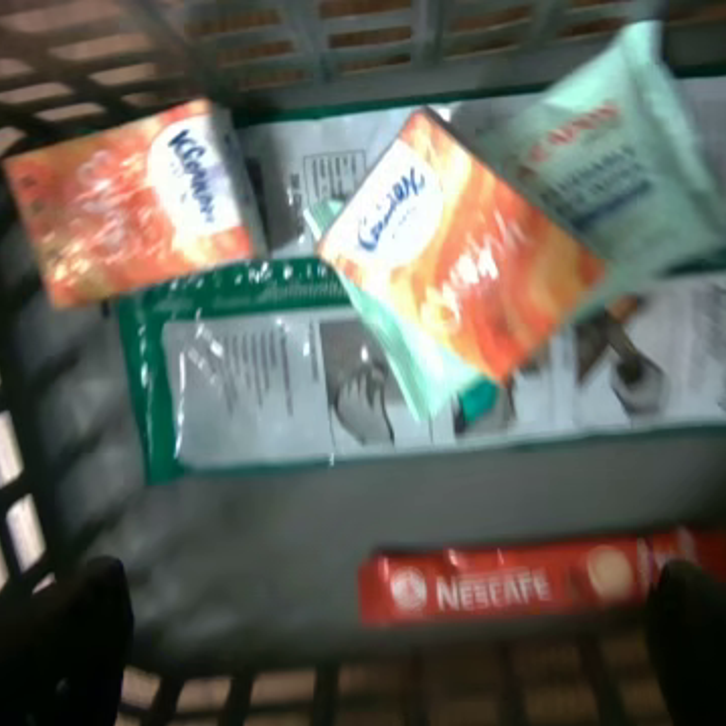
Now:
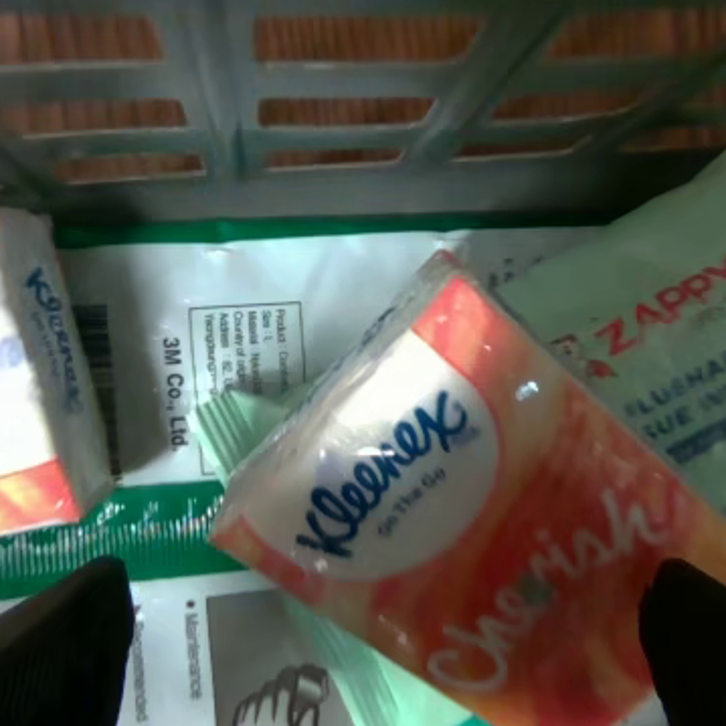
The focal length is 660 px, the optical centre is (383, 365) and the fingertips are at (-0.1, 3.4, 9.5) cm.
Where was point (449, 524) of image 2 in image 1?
[422, 234]
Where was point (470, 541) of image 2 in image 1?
[433, 243]
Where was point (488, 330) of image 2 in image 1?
[433, 136]
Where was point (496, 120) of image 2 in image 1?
[454, 32]
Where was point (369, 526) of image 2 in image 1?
[383, 237]
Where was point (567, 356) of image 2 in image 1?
[508, 167]
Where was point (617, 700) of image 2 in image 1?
[523, 337]
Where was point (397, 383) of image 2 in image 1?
[390, 169]
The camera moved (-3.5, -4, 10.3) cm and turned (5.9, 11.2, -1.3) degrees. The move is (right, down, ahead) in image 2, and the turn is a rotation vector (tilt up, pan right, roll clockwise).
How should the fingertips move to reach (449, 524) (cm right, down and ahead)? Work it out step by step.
Match in image 1: (422, 234)
Lens distortion: small
Without the rotation = (422, 234) rotated by (-5.9, -11.2, 1.3) degrees = (295, 302)
Disparity in y = 302 - 524 = -222 px
Pixels from centre = 302 - 365 = -63 px
Depth = (focal length × move down - pixels from centre × move ahead) / disparity = (660 × (-4) - (-63) × 10.3) / (-222) = (-2640 - (-648.9)) / (-222) = -1991.1 / (-222) = 9.0 cm
Right of the camera = (x - centre x) × depth / focal length = (449 - 383) × 9.0 / 660 = 0.9 cm
Down from the camera = (y - centre y) × depth / focal length = (524 - 365) × 9.0 / 660 = 2.2 cm
Offset = (right, down, depth) - fingertips = (0.9, 2.2, 9.0) - (-0.1, 3.4, 9.5) = (1.0, -1.2, -0.5) cm
If I closed now, would that point be between the fingertips? maybe
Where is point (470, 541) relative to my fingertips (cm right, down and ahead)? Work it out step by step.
Match in image 1: (433, 243)
Lens distortion: small
Without the rotation = (433, 243) rotated by (-5.9, -11.2, 1.3) degrees = (306, 312)
Disparity in y = 312 - 541 = -229 px
Pixels from centre = 312 - 365 = -53 px
Depth = (focal length × move down - pixels from centre × move ahead) / disparity = (660 × (-4) - (-53) × 10.3) / (-229) = (-2640 - (-545.9)) / (-229) = -2094.1 / (-229) = 9.1 cm
Right of the camera = (x - centre x) × depth / focal length = (470 - 383) × 9.1 / 660 = 1.2 cm
Down from the camera = (y - centre y) × depth / focal length = (541 - 365) × 9.1 / 660 = 2.4 cm
Offset = (right, down, depth) - fingertips = (1.2, 2.4, 9.1) - (-0.1, 3.4, 9.5) = (1.3, -1.0, -0.4) cm
If I closed now, would that point be between the fingertips? maybe
